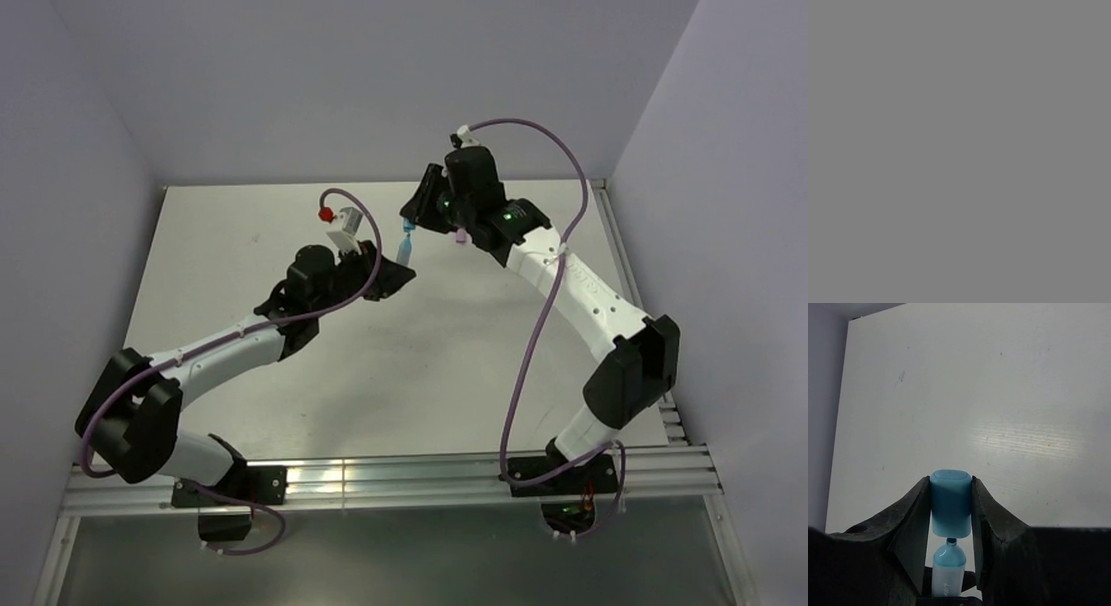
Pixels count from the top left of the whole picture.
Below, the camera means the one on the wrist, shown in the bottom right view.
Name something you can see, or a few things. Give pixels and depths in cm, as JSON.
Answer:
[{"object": "blue cap", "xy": [951, 502], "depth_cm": 13.7}]

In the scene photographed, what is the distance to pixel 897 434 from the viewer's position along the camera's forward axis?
0.566 meters

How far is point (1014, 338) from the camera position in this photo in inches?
16.56

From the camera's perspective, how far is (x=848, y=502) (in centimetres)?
65.8

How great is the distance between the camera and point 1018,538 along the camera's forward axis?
4.0 centimetres

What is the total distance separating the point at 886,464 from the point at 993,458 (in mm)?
275

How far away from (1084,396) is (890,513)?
0.352m

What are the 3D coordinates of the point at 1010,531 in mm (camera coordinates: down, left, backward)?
(23, -15, -73)

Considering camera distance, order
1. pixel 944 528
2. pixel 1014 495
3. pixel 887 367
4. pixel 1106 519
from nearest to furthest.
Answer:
pixel 944 528, pixel 1106 519, pixel 1014 495, pixel 887 367

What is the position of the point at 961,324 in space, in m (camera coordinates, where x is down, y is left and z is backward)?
(-0.255, -0.004, -0.482)

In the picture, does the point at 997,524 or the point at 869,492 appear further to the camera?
the point at 869,492

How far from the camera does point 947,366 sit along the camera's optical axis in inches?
19.54

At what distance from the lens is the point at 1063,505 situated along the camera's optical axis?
0.366 m

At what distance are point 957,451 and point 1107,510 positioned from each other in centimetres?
26.2

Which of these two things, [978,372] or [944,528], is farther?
[978,372]

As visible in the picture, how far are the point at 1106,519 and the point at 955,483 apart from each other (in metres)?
0.294

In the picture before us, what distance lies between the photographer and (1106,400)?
341 millimetres

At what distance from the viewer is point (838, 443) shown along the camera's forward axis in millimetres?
700
